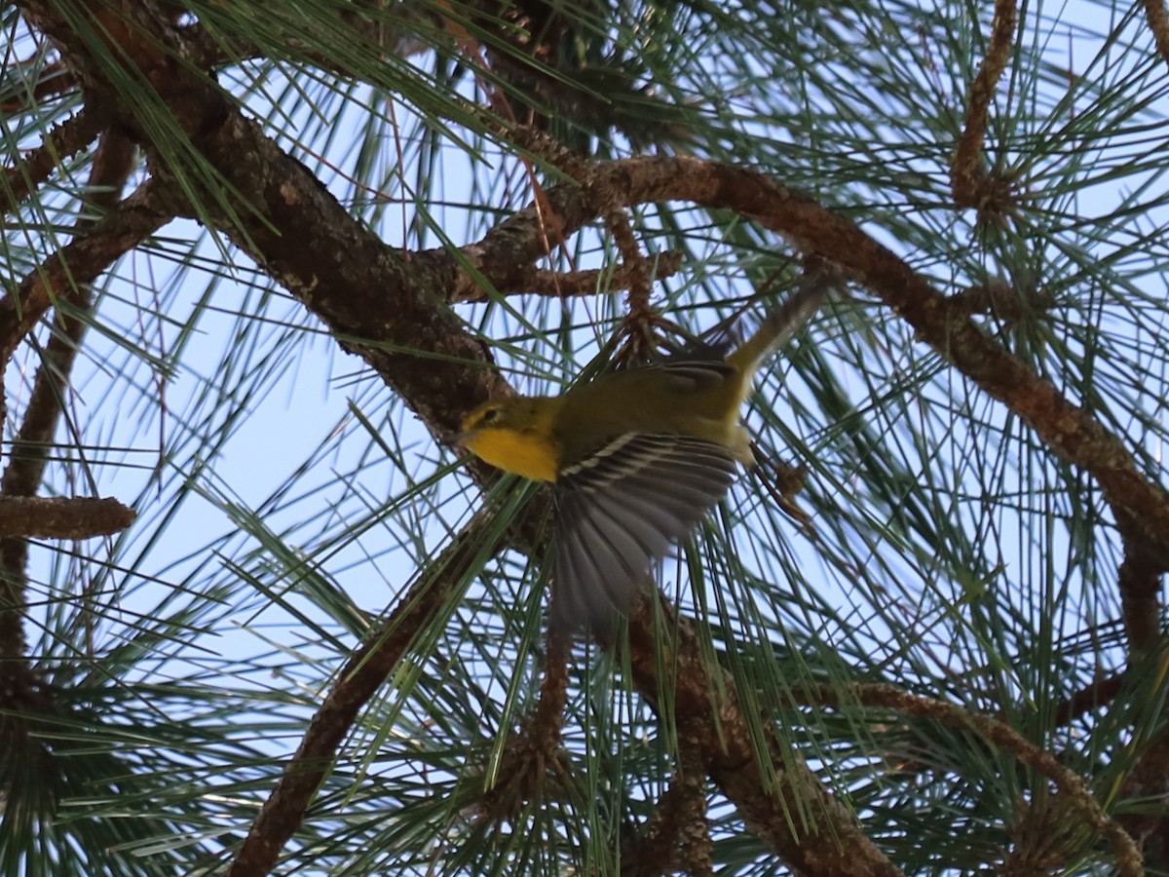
the bird seen at (633, 458) tip-to-tip length (meters): 0.135
the bird seen at (633, 458) distance from viewpoint (meters): 0.674
